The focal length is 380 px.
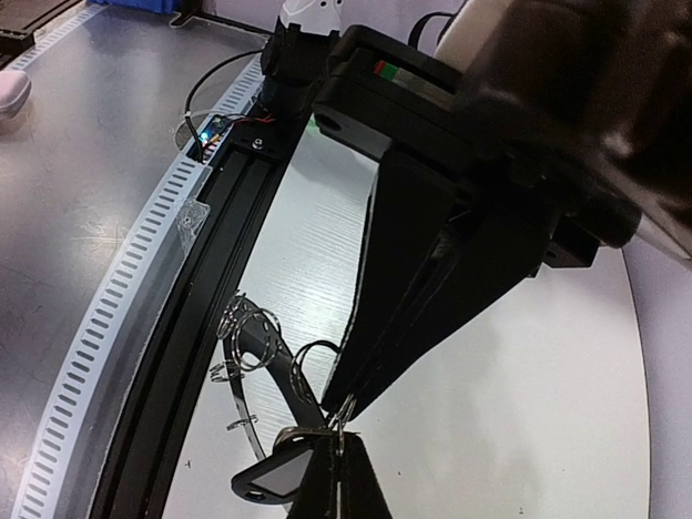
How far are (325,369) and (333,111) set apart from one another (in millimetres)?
299

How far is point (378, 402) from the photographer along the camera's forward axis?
35.4 cm

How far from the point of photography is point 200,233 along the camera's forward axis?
37.6 centimetres

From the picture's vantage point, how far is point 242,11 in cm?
58.0

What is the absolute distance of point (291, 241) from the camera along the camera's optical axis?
0.409 metres

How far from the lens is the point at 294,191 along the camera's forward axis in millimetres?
444

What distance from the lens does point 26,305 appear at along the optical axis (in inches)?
10.57

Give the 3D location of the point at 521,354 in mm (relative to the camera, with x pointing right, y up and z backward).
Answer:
(228, -123, -448)

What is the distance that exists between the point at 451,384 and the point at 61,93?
2.064 ft

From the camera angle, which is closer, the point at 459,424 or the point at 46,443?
the point at 46,443

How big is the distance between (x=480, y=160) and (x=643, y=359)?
74.4cm

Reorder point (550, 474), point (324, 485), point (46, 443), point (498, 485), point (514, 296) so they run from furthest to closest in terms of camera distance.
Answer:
point (514, 296)
point (550, 474)
point (498, 485)
point (46, 443)
point (324, 485)

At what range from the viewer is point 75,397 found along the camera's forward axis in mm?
255

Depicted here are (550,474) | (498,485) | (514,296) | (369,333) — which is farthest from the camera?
(514,296)

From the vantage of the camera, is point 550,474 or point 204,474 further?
point 550,474

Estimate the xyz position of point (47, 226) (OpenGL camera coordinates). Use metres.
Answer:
(-0.311, 0.034, -0.310)

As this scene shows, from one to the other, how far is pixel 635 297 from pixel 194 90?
2.958 feet

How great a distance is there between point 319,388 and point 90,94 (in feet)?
1.579

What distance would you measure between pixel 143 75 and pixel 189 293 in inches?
13.79

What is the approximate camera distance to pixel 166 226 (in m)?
0.364

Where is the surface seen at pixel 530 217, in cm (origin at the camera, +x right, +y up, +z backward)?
(4.6, 1.0, -8.7)

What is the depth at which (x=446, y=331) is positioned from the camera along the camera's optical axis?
0.097m
